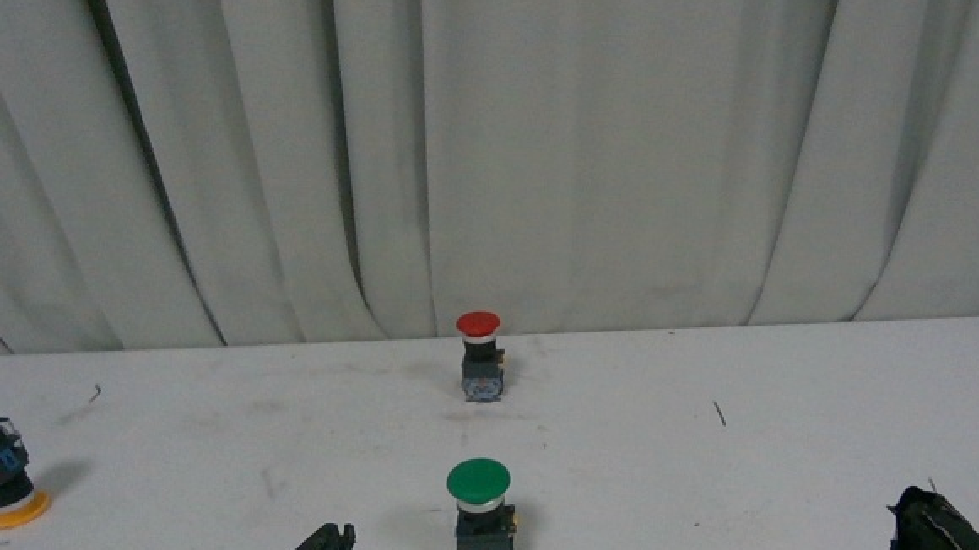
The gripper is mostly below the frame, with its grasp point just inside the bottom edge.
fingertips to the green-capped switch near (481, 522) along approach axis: 24.7cm
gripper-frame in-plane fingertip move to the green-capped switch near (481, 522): left by 4.7cm and down by 22.5cm
